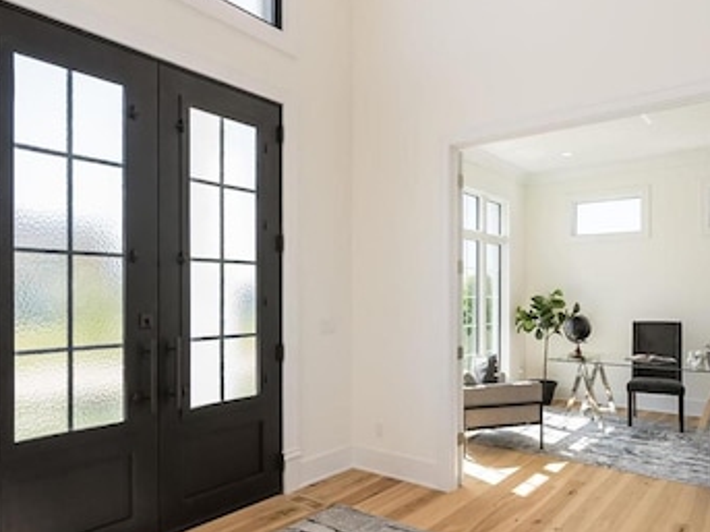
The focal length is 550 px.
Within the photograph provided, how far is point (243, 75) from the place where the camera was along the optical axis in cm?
351

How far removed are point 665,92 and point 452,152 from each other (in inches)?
52.9

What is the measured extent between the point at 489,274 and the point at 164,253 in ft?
16.5

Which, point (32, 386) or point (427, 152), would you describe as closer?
point (32, 386)

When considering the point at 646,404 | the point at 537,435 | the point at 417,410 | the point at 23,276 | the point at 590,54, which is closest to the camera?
the point at 23,276

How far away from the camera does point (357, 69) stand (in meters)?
4.34

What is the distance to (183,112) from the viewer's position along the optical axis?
317 cm

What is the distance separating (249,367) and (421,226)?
151 cm

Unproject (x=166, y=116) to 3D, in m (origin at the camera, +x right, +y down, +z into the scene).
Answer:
(-1.01, -0.80, 3.09)

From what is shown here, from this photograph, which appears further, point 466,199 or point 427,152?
point 466,199

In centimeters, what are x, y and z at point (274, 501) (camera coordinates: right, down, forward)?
(-51, 152, 349)

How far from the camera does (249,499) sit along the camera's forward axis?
3.42 meters

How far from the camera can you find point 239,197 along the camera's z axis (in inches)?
137

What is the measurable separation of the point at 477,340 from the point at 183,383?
4.56m

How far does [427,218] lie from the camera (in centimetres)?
385

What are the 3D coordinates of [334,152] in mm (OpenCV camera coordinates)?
(-142, -840, 4177)

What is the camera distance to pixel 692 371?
5.79m

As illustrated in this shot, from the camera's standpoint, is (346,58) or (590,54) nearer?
(590,54)

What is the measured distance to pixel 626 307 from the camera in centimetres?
676

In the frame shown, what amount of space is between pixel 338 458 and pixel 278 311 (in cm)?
125

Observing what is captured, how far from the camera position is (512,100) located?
139 inches

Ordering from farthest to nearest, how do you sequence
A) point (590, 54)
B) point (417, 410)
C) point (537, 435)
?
point (537, 435)
point (417, 410)
point (590, 54)

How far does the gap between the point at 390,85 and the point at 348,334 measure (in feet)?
6.16
